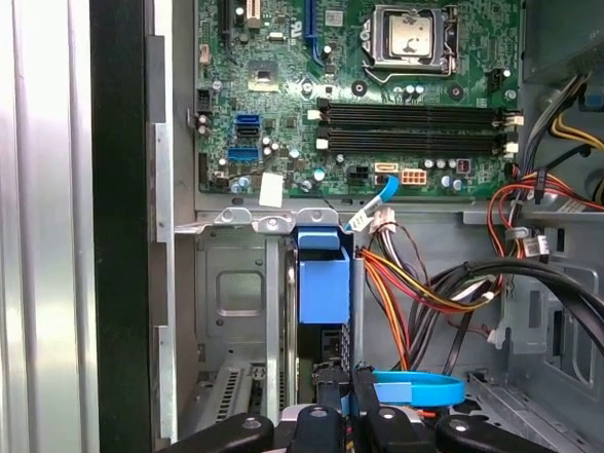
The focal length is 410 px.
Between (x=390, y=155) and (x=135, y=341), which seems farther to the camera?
(x=390, y=155)

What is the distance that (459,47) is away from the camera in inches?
12.24

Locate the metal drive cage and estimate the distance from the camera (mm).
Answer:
(230, 288), 324 mm

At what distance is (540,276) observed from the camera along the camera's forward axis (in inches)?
9.55

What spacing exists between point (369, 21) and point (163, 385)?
0.930ft

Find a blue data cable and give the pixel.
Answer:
(414, 387)

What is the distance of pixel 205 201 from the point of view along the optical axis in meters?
0.312

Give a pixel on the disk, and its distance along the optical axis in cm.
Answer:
(323, 288), 17.0 cm

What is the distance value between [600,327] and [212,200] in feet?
0.856

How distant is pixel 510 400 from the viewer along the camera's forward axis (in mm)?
301

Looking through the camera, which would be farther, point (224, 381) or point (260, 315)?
point (260, 315)

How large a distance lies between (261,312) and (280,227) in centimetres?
17.5

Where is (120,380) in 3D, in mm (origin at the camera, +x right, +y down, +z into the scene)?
(-67, 57, 151)

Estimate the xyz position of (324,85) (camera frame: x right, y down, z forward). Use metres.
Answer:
(0.017, -0.106, 0.308)

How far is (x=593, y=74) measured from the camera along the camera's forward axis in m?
0.301

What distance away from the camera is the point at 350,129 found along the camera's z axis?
30.6 centimetres

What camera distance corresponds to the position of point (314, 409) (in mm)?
116

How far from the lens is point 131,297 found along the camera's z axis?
0.492ft

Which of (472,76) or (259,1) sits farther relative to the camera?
(472,76)

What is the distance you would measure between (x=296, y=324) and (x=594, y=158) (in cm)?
30.5
